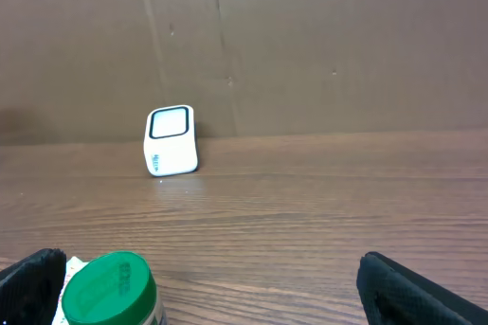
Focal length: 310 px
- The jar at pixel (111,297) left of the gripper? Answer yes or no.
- Yes.
